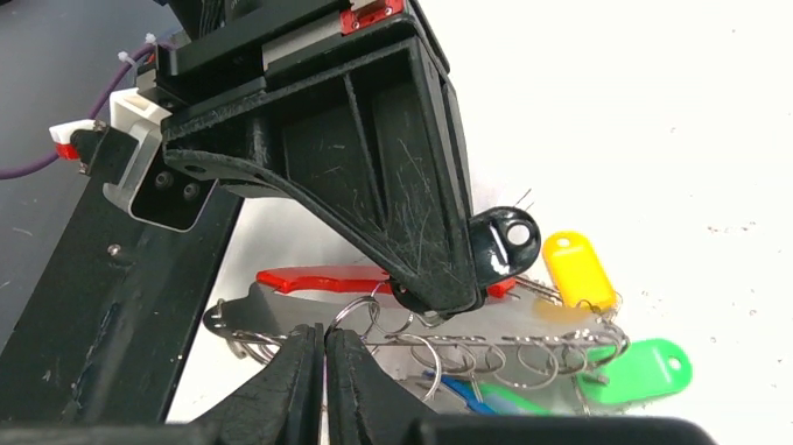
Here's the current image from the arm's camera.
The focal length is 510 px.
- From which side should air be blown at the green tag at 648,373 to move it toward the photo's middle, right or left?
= right
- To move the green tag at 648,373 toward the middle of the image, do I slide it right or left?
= left
